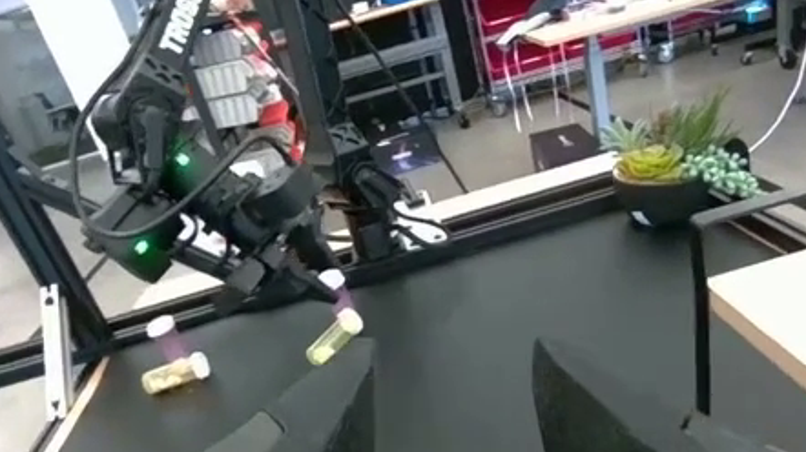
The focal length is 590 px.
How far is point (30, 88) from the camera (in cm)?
461.4
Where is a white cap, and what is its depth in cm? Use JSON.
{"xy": [161, 327], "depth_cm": 60.1}
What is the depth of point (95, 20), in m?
4.513
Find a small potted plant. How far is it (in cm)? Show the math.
Position in the image: (679, 154)
Edges: (615, 184), (738, 139)
Size in pixels = √((738 - 615)² + (184 - 139)²) = 131 px
Real size ≈ 13.9 cm
Distance from the camera = focal length × real size / size in pixels = 590 × 13.9 / 131 = 62.6 cm
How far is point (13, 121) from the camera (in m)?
4.682
